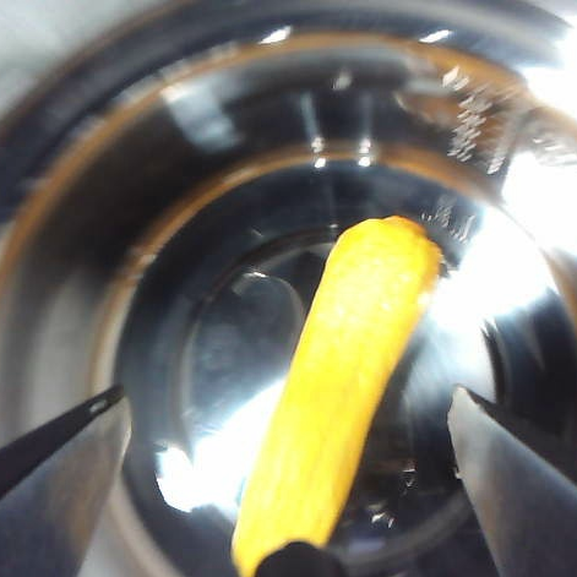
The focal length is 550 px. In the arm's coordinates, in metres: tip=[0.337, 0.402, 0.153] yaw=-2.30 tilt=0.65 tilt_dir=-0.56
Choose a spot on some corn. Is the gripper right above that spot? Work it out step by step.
Corn: at (341, 386)
Spot straight below the gripper: (304, 409)
Error right in the image ≈ 0.011 m
Error up in the image ≈ 0.007 m
Image right, in the arm's axes = (cos(yaw), sin(yaw)) = (cos(-2.30), sin(-2.30)) = (-0.666, -0.746)
Image up, in the arm's axes = (-sin(yaw), cos(yaw)) = (0.746, -0.666)
Move = error right × image right + error up × image up = 0.011 × (-0.666, -0.746) + 0.007 × (0.746, -0.666) = (-0.002, -0.013) m
Goal = tip + move = (0.337, 0.402) + (-0.002, -0.013) = (0.335, 0.389) m
Length of the move = √((-0.002)² + (-0.013)²) = 0.013 m
Lined up (within 0.02 m)? 0.013 < 0.02, so yes
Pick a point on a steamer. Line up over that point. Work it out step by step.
Steamer: at (37, 308)
Spot straight below the gripper: (304, 409)
Error right in the image ≈ -0.087 m
Error up in the image ≈ 0.032 m
Image right, in the arm's axes = (cos(yaw), sin(yaw)) = (cos(-2.30), sin(-2.30)) = (-0.666, -0.746)
Image up, in the arm's axes = (-sin(yaw), cos(yaw)) = (0.746, -0.666)
Move = error right × image right + error up × image up = -0.087 × (-0.666, -0.746) + 0.032 × (0.746, -0.666) = (0.082, 0.044) m
Goal = tip + move = (0.337, 0.402) + (0.082, 0.044) = (0.419, 0.446) m
Length of the move = √(0.082² + 0.044²) = 0.093 m
Lined up already (within 0.02 m)? 0.093 ≥ 0.02, so no
